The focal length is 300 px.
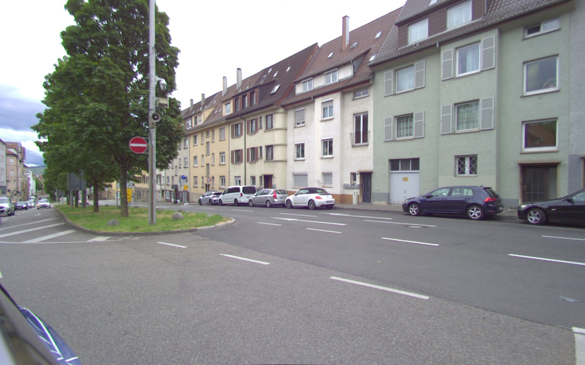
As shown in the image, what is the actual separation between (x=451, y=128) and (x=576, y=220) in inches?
313

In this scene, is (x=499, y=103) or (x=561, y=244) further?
(x=499, y=103)

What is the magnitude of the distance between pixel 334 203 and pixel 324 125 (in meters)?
7.11

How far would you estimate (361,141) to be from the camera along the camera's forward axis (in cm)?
2255

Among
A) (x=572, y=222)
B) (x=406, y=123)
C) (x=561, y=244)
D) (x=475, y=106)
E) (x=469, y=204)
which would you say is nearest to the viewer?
(x=561, y=244)

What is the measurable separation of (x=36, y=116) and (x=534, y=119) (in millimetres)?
28864

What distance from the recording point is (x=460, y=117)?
17.0m

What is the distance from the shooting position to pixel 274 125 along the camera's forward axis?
2929 cm

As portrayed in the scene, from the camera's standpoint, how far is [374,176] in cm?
2153

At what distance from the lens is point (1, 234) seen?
39.1ft

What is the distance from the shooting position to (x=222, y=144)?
3812 centimetres

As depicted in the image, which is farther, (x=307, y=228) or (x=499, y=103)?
(x=499, y=103)

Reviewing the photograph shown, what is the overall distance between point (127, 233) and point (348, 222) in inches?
324

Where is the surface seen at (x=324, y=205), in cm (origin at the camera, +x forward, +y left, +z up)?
(1997, -239, -154)

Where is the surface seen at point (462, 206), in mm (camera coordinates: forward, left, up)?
(13128, -7536, -1048)

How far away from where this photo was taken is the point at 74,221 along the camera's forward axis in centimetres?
1497

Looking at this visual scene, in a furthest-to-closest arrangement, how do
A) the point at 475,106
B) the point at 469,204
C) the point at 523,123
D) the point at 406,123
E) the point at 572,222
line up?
the point at 406,123, the point at 475,106, the point at 523,123, the point at 469,204, the point at 572,222

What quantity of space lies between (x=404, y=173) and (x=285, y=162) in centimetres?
1221

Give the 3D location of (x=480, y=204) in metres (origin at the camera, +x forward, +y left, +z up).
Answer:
(12.75, -8.05, -0.96)

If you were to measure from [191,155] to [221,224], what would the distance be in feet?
117

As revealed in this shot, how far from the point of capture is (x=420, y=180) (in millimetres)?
18815

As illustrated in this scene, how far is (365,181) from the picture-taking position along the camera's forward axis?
73.5 ft

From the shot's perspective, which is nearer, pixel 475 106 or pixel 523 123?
pixel 523 123
